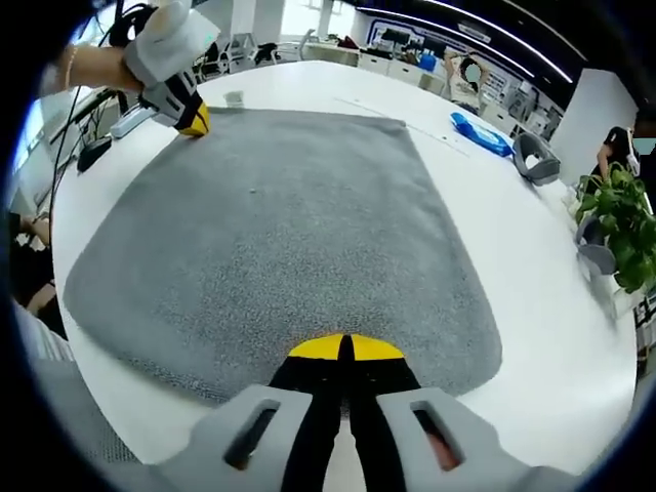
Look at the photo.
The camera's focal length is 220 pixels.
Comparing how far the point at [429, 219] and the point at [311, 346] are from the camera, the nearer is the point at [311, 346].
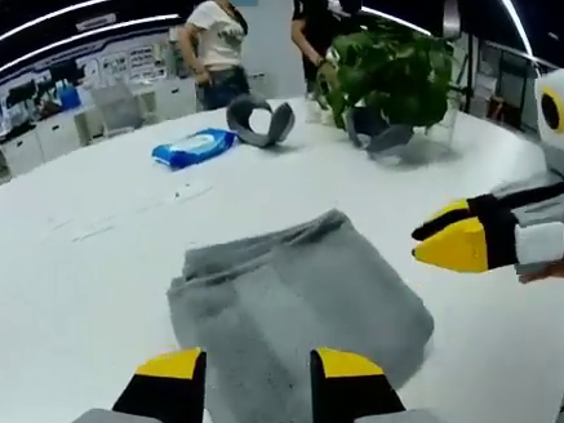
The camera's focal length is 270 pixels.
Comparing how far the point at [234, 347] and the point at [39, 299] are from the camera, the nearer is the point at [234, 347].
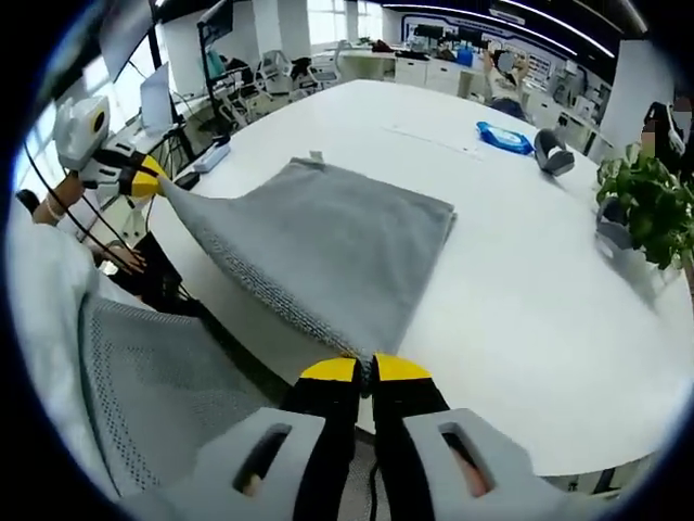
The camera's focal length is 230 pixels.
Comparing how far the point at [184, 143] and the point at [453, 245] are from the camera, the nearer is the point at [453, 245].
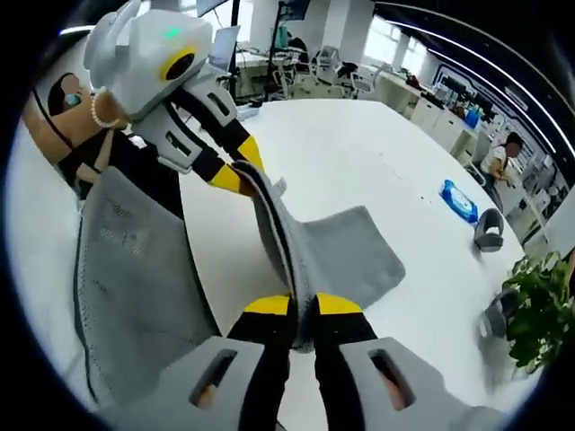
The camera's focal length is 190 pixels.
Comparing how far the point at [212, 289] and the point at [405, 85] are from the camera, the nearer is the point at [212, 289].
